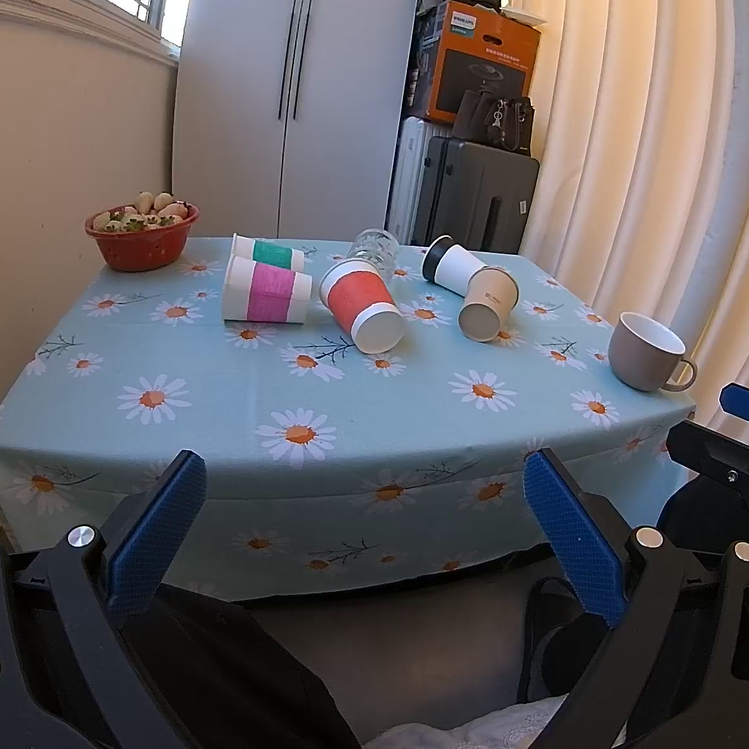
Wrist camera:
Input: Which horizontal direction in the frame leads the orange-banded paper cup at 353,289 to the tan paper cup at 492,295?
Output: Right
Input: Is the tan paper cup at 492,295 wider than 4.3 cm across? (yes/no)
Output: Yes
Input: Is the orange-banded paper cup at 353,289 narrow enough to fit in the gripper, which opens to 10 cm? (yes/no)
Output: Yes
